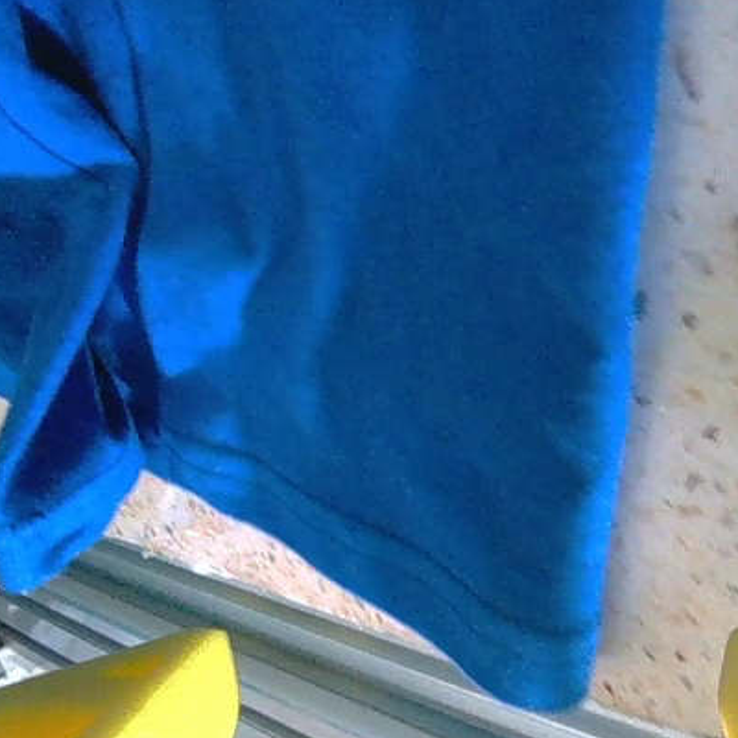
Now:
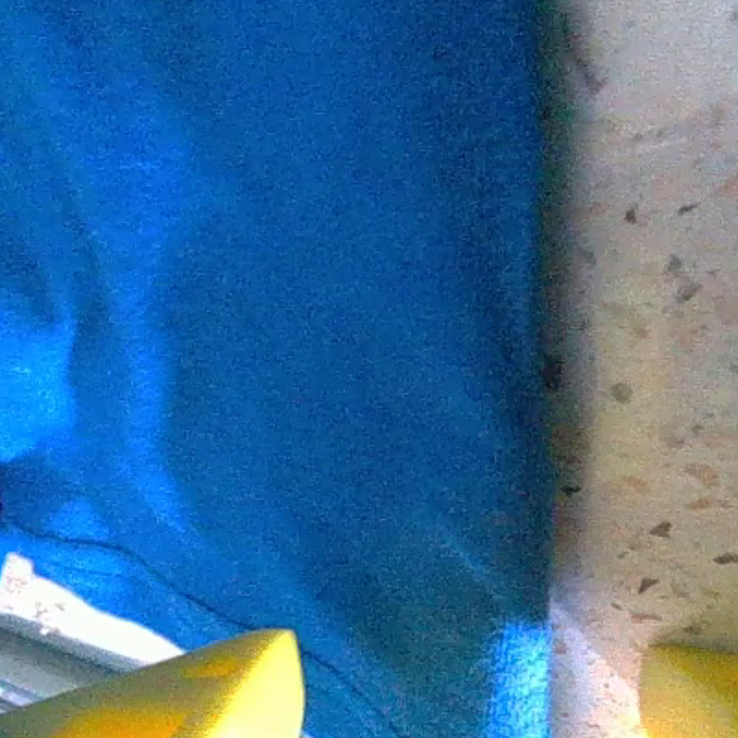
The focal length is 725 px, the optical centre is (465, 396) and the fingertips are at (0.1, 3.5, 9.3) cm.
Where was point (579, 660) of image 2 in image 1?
[633, 557]
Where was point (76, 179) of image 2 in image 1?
[295, 138]
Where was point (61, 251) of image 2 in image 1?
[270, 201]
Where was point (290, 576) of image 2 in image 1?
[405, 472]
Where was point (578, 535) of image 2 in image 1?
[646, 441]
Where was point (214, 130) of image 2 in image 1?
[415, 112]
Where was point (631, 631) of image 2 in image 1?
[679, 528]
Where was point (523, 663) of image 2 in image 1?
[592, 542]
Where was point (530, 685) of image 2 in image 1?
[596, 558]
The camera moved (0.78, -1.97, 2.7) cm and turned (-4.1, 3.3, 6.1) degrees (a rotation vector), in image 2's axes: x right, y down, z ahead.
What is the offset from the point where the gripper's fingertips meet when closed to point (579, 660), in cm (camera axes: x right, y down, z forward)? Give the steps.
In image 1: (633, 557)
Lens distortion: small
Corrected for the turn = (633, 557) rotated by (4.1, -3.3, -6.1) degrees = (601, 486)
Disparity in y = 486 - 660 = -174 px
Pixels from centre = 486 - 396 = 90 px
Depth = (focal length · move down - pixels from centre · move ahead) / disparity = (725 · (-1.97) - 90 · 2.7) / (-174) = (-1428.25 - 243) / (-174) = -1671.25 / (-174) = 9.6 cm
Right of the camera = (x - centre x) · depth / focal length = (579 - 465) · 9.6 / 725 = 1.5 cm
Down from the camera = (y - centre y) · depth / focal length = (660 - 396) · 9.6 / 725 = 3.5 cm
From the fingertips = (right, down, depth) - fingertips = (1.5, 3.5, 9.6) - (0.1, 3.5, 9.3) = (1.4, 0.0, 0.3) cm
Would closing now pinch that exact spot? yes
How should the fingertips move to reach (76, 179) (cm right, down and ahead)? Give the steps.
In image 1: (295, 138)
Lens distortion: small
Corrected for the turn = (295, 138) rotated by (4.1, -3.3, -6.1) degrees = (214, 96)
Disparity in x = 214 - 76 = 138 px
Pixels from centre = 214 - 465 = -251 px
Depth = (focal length · move right - pixels from centre · move ahead) / disparity = (725 · 0.78 - (-251) · 2.7) / 138 = (565.5 - (-677.7)) / 138 = 1243.2 / 138 = 9.0 cm
Right of the camera = (x - centre x) · depth / focal length = (76 - 465) · 9.0 / 725 = -4.8 cm
Down from the camera = (y - centre y) · depth / focal length = (179 - 396) · 9.0 / 725 = -2.7 cm
From the fingertips = (right, down, depth) - fingertips = (-4.8, -2.7, 9.0) - (0.1, 3.5, 9.3) = (-4.9, -6.2, -0.3) cm
Would closing now pinch that exact spot? no
